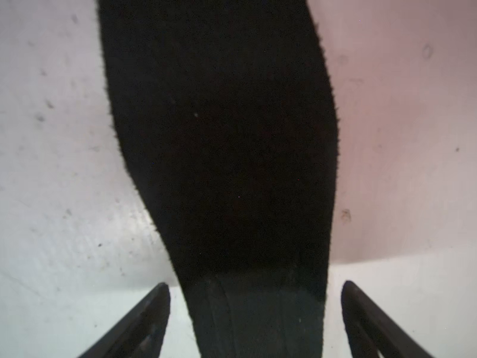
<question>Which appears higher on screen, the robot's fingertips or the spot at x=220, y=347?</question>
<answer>the robot's fingertips</answer>
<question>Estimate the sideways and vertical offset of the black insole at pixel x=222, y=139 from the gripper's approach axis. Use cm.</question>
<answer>1.5 to the left, then 6.5 up</answer>
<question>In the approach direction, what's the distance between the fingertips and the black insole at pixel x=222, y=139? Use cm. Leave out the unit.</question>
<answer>1.5</answer>
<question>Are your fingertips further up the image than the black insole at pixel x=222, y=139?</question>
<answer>no</answer>
